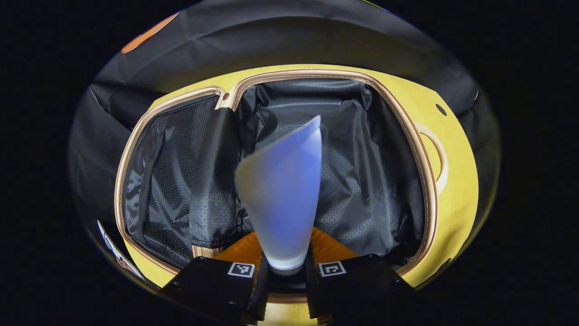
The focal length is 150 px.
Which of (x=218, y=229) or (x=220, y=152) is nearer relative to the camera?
(x=218, y=229)

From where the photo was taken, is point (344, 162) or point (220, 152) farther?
point (344, 162)

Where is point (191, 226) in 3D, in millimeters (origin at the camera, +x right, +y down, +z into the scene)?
(-85, 60, 95)

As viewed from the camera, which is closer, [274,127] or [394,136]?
[394,136]

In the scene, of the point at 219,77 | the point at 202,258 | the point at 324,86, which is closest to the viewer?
the point at 202,258

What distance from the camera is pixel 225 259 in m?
0.070

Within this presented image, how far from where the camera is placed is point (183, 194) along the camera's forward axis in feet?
0.426

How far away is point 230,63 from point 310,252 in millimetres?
435

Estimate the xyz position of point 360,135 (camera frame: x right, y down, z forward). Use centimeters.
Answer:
(10.7, -5.2, 19.1)

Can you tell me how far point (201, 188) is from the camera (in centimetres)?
11.0

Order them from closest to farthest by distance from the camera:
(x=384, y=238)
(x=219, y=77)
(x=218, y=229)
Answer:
(x=218, y=229) → (x=384, y=238) → (x=219, y=77)

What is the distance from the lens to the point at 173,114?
175mm

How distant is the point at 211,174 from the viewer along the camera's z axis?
0.384 feet

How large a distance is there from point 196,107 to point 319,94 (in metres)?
0.195

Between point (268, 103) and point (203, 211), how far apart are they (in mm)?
197

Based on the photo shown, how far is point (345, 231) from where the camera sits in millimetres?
146

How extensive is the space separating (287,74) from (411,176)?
21.9cm

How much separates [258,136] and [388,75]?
428 mm

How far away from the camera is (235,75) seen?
0.941 ft

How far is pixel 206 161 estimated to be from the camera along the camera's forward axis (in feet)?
0.397

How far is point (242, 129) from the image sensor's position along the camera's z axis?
0.171 m

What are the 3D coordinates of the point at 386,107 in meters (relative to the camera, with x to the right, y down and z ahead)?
(0.134, -0.091, 0.149)

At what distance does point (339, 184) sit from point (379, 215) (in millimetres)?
70
